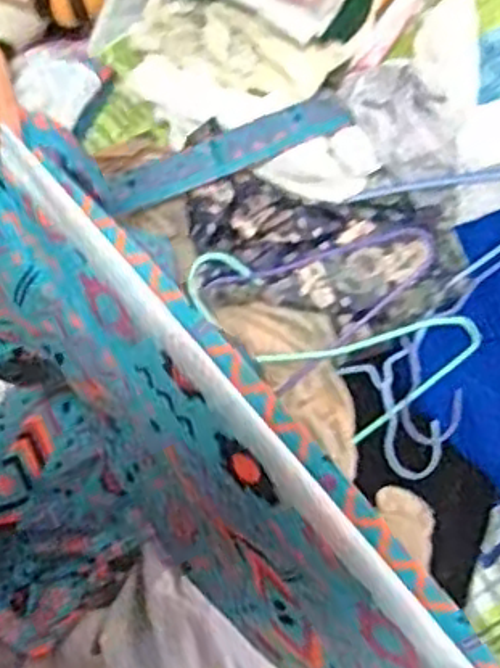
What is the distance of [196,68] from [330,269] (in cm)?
20.8

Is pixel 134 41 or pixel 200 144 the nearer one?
pixel 200 144

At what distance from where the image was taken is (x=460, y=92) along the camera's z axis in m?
0.804

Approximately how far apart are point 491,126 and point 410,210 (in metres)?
0.102

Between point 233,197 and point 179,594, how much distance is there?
316 mm

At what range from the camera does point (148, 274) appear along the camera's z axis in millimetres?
347

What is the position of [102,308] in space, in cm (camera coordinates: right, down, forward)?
(-5.3, -1.0, 32.2)

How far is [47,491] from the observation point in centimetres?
71.9

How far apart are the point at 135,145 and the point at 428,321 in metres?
0.289

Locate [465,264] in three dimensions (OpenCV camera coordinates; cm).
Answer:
(18.7, -6.1, 78.6)

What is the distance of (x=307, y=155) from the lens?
75.4 centimetres

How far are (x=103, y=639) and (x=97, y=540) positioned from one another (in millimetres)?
76

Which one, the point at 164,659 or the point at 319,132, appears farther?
the point at 319,132

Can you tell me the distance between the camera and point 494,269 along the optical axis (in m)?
0.780

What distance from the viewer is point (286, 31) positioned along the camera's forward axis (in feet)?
2.351

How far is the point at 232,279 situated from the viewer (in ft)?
2.370

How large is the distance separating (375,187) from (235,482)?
1.658ft

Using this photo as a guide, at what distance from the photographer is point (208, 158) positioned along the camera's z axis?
2.347 feet

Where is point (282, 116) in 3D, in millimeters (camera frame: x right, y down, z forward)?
(26, -179, 731)

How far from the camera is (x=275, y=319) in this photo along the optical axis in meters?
0.744

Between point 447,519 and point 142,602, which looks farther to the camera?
point 447,519
